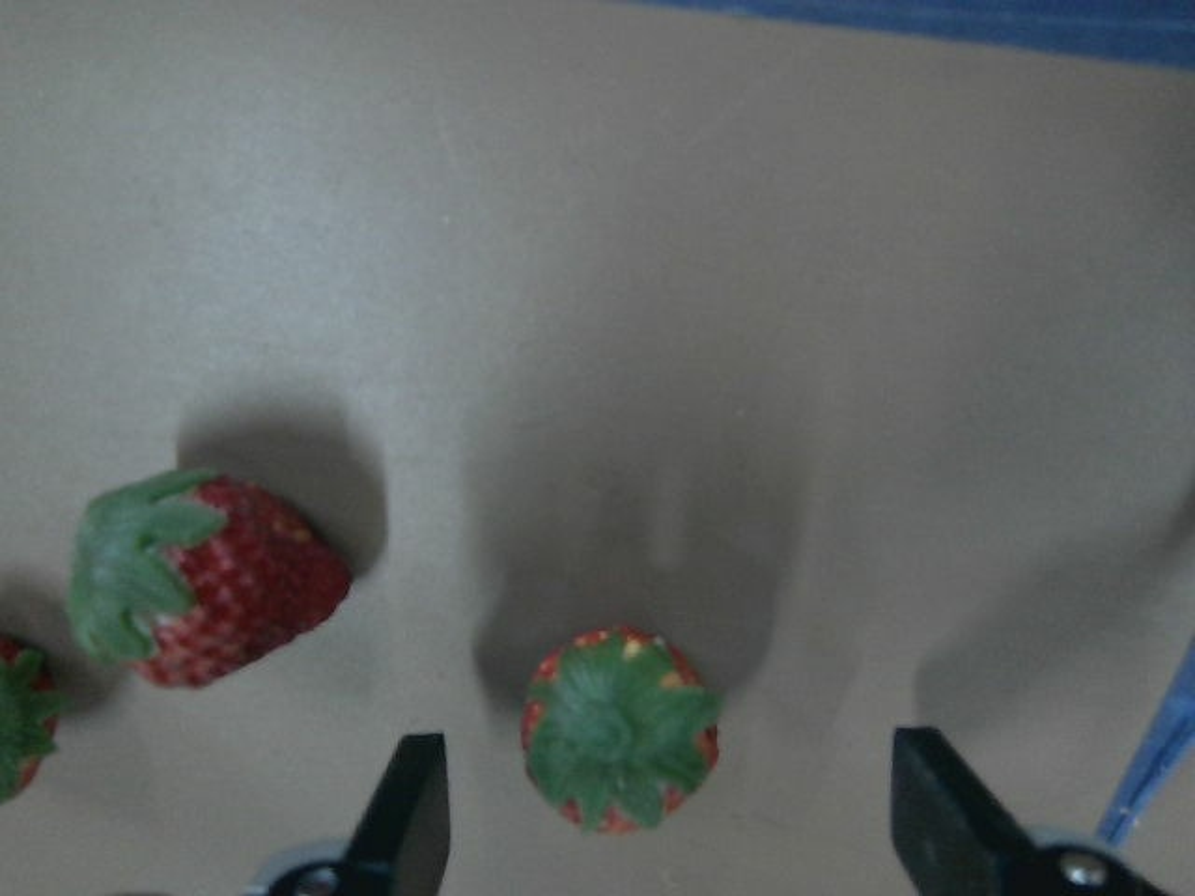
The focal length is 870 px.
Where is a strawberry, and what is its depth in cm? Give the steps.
Location: (200, 570)
Endpoints: (149, 478), (242, 665)
Size in the image = √((242 - 149)² + (665 - 478)²) = 209 px
True size ≈ 3.0 cm
Distance = focal length × true size / size in the image = 870 × 3.0 / 209 = 12.5 cm
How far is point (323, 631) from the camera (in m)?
0.153
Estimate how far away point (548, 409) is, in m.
0.132
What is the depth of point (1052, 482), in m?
0.133
